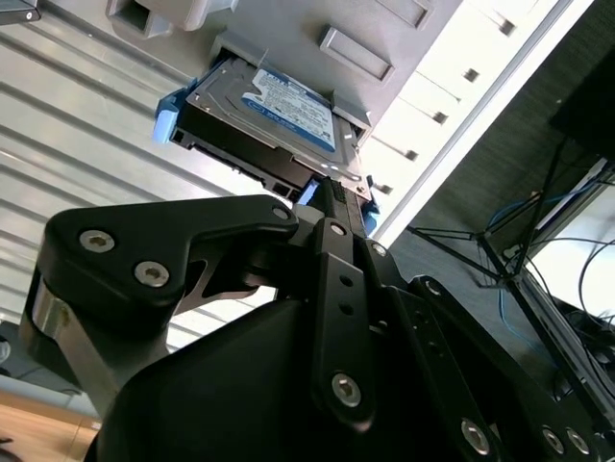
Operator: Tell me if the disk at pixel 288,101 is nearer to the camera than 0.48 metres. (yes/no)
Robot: Yes
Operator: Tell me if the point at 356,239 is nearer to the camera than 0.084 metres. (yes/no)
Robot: No
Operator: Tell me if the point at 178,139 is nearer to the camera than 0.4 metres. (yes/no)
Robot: Yes
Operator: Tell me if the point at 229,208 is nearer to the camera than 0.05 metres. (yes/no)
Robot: No
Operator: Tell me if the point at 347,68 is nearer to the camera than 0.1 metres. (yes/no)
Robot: No
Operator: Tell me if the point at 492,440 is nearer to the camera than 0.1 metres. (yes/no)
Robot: Yes
